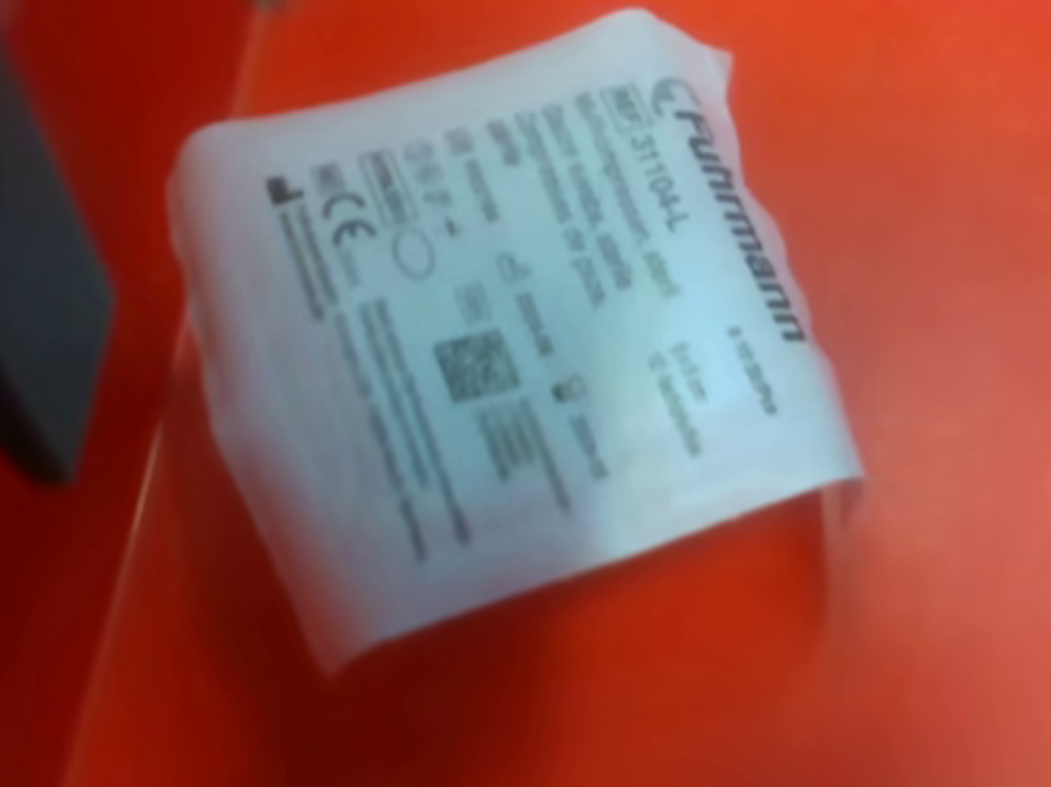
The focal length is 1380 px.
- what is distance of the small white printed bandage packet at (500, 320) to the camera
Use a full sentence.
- The range from the camera to the small white printed bandage packet at (500, 320) is 16 cm.
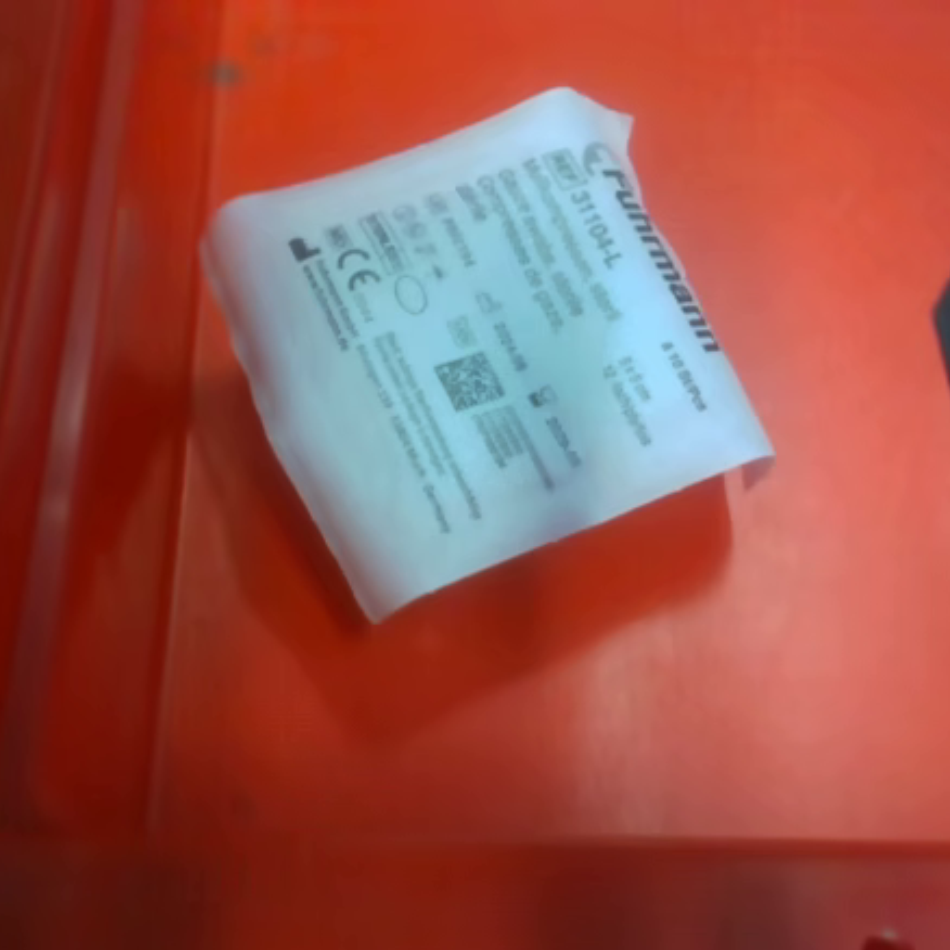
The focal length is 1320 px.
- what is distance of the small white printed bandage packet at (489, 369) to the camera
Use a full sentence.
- The range from the camera to the small white printed bandage packet at (489, 369) is 20 cm.
